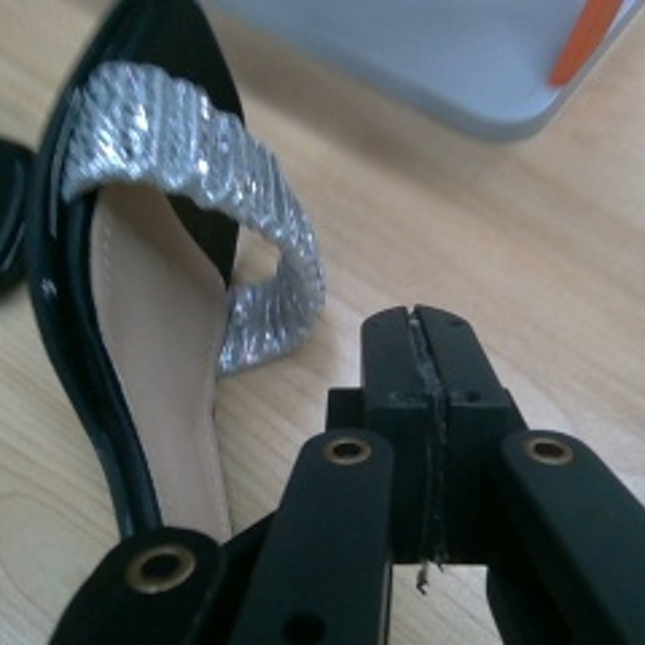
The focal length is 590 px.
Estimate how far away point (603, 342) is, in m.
0.199
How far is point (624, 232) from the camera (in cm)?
21.8
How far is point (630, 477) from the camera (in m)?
0.180
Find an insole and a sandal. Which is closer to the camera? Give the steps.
Insole: pixel (154, 278), depth ≈ 15.3 cm
Sandal: pixel (154, 173), depth ≈ 12.1 cm
Compare the depths: 12.1 < 15.3
Closer: sandal
